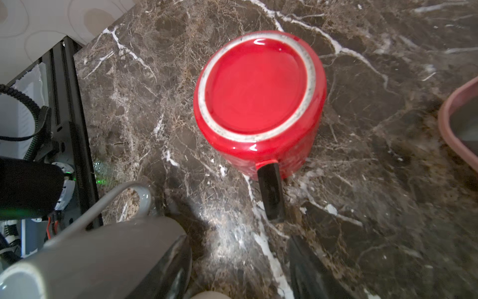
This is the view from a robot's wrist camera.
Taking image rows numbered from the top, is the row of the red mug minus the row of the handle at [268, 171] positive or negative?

Negative

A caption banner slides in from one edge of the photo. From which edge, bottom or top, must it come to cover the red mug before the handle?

Top

